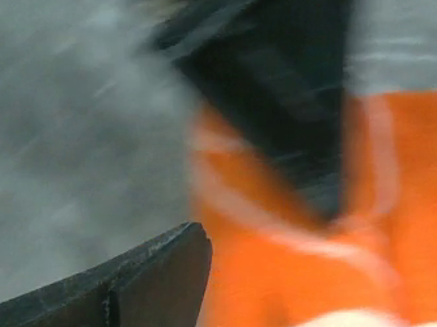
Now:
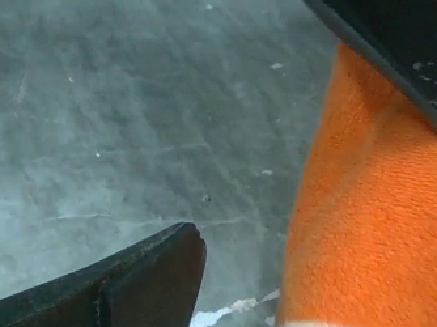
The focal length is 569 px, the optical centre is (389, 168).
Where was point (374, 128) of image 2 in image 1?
moved
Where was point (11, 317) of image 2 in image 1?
on the gripper
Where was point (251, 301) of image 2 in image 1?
out of view
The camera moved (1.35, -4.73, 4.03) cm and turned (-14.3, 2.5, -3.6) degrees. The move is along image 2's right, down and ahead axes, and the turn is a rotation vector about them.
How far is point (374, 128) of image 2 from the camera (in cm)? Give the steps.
In image 1: it moved, so can't triangulate
Depth by eye: about 18.4 cm
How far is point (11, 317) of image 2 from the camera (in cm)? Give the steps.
In image 1: it moves with the camera, so can't triangulate
Depth by eye: about 8.5 cm
